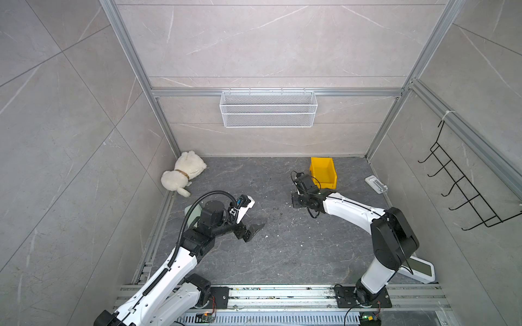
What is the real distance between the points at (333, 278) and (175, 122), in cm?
108.2
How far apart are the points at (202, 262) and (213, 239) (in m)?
0.348
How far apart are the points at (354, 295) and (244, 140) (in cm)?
91.7
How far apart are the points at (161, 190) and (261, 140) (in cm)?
60.8
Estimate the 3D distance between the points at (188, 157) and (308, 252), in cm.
77.8
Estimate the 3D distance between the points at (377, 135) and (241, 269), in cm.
102.0
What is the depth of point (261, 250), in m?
0.868
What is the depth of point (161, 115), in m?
1.016
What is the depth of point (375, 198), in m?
1.049
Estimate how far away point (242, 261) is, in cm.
83.8
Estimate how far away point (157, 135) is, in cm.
103.2
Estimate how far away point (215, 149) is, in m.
1.258
